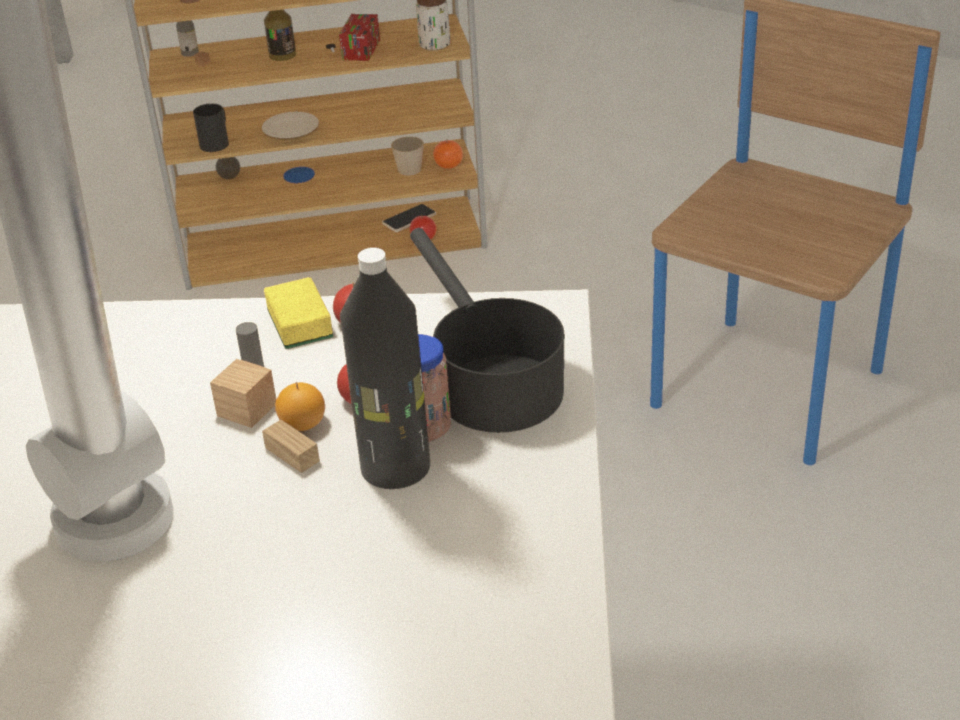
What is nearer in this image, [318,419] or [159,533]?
[159,533]

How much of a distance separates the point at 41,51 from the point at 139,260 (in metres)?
2.64

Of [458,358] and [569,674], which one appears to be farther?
[458,358]

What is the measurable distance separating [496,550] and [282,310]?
542mm

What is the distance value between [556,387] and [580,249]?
202.8cm

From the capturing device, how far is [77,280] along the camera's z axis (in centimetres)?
141.6

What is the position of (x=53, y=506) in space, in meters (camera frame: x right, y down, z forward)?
(-0.508, 0.174, 1.657)

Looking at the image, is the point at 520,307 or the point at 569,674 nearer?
the point at 569,674

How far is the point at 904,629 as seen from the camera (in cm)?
264.6

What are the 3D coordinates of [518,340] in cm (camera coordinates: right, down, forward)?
(5.2, -2.6, 188.9)

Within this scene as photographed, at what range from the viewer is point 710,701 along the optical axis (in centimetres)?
253.3

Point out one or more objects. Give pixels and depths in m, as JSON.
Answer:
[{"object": "sponge", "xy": [298, 313], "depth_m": 1.951}, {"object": "block", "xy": [243, 392], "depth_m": 1.781}]

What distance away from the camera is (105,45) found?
16.527ft

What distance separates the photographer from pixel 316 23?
5.10m

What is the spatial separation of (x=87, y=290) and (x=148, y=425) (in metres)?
0.22

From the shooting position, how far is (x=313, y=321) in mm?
1939

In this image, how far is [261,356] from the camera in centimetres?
190.2

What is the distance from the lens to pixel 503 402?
1.75 m
